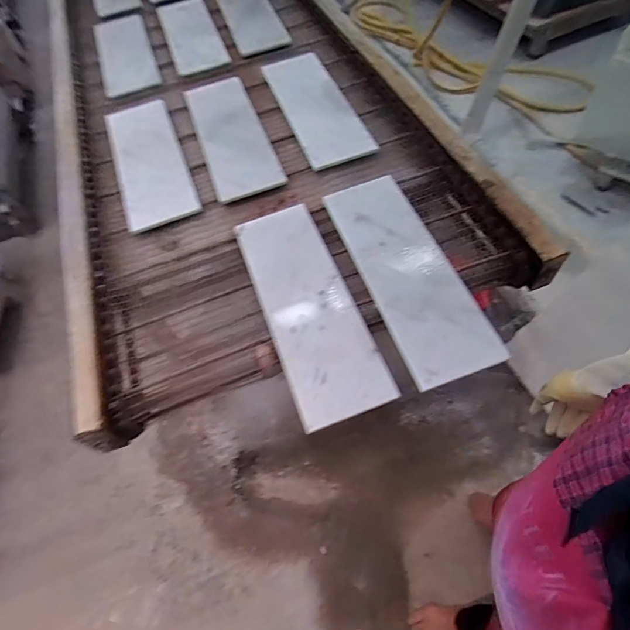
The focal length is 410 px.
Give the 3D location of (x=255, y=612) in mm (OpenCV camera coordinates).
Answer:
(-170, 851, 1172)

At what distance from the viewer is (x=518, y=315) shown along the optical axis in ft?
5.072

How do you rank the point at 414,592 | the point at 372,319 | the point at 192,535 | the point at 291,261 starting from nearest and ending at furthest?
the point at 372,319
the point at 291,261
the point at 414,592
the point at 192,535

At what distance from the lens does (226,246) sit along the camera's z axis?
884mm

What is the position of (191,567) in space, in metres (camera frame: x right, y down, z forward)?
(-0.376, 0.769, 1.248)

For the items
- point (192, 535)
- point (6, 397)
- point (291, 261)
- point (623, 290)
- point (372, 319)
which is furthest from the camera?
point (6, 397)

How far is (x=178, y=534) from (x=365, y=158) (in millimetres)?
1257

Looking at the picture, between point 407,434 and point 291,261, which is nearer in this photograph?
point 291,261

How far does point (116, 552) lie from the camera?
1.303m

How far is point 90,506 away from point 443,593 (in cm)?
118.5

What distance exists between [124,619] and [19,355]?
1.306m

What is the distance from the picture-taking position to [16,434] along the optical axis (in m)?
1.569

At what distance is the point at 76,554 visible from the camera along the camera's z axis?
133.1cm

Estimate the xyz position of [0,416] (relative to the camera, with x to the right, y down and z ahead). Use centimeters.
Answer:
(-120.9, 39.0, 157.2)

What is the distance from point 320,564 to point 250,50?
229.6cm

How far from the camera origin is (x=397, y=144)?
1.041 meters

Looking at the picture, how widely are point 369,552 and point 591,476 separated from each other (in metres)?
1.082

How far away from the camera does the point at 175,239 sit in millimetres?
926

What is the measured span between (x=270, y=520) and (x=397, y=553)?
15.66 inches

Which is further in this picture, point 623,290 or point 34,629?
point 623,290

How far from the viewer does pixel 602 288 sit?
145.7 cm

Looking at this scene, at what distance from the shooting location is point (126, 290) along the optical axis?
2.832ft

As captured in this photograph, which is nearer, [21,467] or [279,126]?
[279,126]
